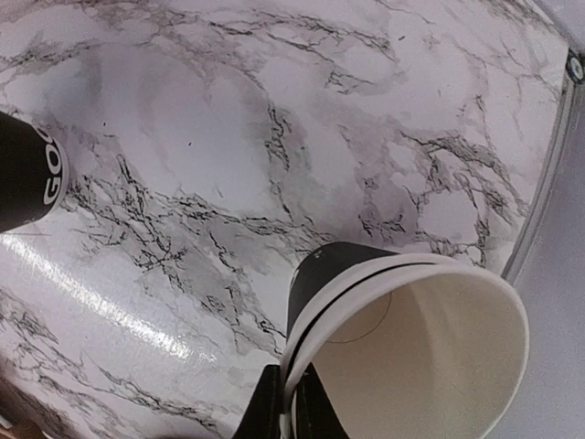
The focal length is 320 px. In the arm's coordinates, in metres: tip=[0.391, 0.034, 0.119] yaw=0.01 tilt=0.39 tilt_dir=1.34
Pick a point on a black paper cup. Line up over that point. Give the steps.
Black paper cup: pixel (33, 160)
Spot straight below the gripper: (269, 284)
Gap right in the picture ≈ -0.136 m
Gap up in the picture ≈ 0.081 m
Picture right, in the arm's axes = (cos(yaw), sin(yaw)) = (cos(0.01), sin(0.01)) = (1.000, 0.010)
Picture up, in the arm's axes = (-sin(yaw), cos(yaw)) = (-0.010, 1.000)
Move = gap right · picture right + gap up · picture up = -0.136 · (1.000, 0.010) + 0.081 · (-0.010, 1.000) = (-0.137, 0.080) m
Goal = tip + move = (0.391, 0.034) + (-0.137, 0.080) = (0.254, 0.114) m
Length of the move = √((-0.137)² + 0.080²) = 0.159 m
Lined up to begin with (within 0.02 m)? 0.159 ≥ 0.02, so no
